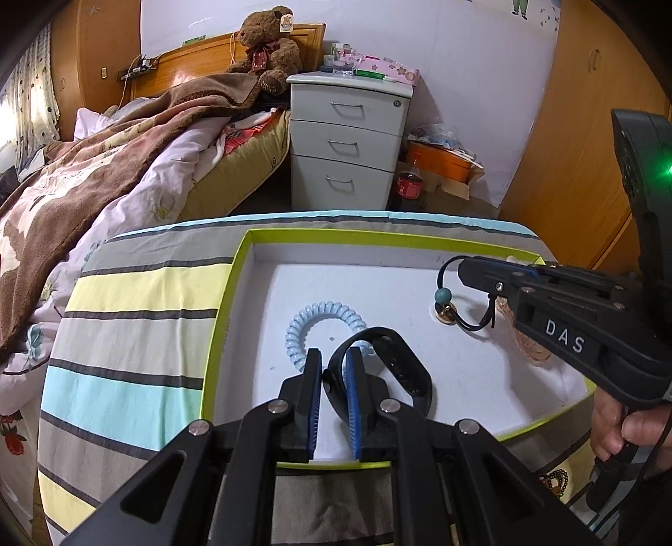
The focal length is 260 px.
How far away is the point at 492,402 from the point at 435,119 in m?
1.258

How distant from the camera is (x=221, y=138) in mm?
613

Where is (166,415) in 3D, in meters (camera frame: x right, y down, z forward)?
(-0.103, 0.078, 0.122)

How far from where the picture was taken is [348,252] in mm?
199

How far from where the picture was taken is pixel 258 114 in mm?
738

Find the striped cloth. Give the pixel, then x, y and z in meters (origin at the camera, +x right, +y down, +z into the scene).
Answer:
(139, 336), at (-0.145, 0.036, 0.152)

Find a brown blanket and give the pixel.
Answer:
[105, 160]

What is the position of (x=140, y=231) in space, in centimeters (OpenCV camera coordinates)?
(-21.4, -6.4, 22.5)

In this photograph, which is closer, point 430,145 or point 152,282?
point 152,282

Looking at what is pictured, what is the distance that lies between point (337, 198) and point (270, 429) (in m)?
0.977

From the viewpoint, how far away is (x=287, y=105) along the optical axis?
75.9cm

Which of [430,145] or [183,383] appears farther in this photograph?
[430,145]

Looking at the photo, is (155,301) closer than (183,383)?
No

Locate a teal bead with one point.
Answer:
[443, 296]

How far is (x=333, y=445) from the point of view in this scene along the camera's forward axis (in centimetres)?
12.4

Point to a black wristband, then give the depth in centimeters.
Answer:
[395, 361], 14.0 centimeters

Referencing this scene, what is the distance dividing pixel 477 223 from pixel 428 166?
83.7cm

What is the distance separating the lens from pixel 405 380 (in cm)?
13.9

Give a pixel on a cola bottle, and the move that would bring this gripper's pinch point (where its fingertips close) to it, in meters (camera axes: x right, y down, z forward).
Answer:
(410, 181), offset (0.304, -0.455, 0.781)

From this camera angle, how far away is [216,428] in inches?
2.74

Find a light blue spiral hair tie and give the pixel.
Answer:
(324, 324)

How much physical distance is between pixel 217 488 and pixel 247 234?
0.160 meters

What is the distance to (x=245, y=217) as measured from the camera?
24.0cm
